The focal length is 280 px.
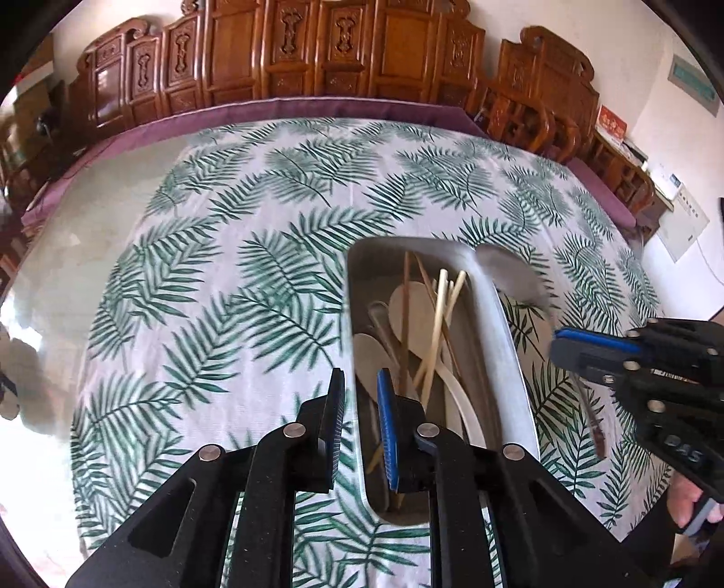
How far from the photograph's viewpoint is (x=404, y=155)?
0.414 meters

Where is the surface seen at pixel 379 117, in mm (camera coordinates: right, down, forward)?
(59, -630, 764)

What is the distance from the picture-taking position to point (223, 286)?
0.245 metres

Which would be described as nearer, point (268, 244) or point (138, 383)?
point (138, 383)

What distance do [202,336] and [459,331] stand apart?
23.2 cm

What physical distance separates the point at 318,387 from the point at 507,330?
0.152m

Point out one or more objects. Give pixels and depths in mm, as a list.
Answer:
- rectangular grey metal tray [509,362]: 185 mm
- palm-leaf patterned tablecloth [226,293]: 242 mm

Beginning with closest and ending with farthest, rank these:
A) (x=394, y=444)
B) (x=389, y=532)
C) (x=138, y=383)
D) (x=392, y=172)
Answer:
(x=394, y=444) < (x=389, y=532) < (x=138, y=383) < (x=392, y=172)

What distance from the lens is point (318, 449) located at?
76 millimetres

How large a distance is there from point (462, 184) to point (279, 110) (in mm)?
751

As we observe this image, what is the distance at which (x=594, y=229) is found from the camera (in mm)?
406

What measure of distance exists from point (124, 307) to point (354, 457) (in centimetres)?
27.4

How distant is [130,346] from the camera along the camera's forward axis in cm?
19.9

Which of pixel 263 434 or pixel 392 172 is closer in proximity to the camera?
pixel 263 434

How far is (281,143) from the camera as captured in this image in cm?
40.3

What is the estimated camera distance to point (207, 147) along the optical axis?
39.2 centimetres

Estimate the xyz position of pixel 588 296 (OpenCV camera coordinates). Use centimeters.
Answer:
(32.3, -1.6, 30.0)

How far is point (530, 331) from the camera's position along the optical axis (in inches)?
10.14
